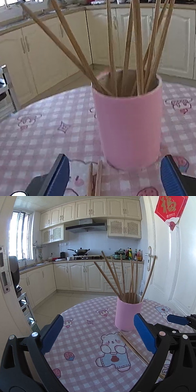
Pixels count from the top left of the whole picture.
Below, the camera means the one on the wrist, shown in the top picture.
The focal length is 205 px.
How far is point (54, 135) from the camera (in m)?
0.330
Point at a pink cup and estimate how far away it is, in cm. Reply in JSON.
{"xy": [129, 124], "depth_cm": 21.5}
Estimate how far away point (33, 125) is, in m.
0.361
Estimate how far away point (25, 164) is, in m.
0.277
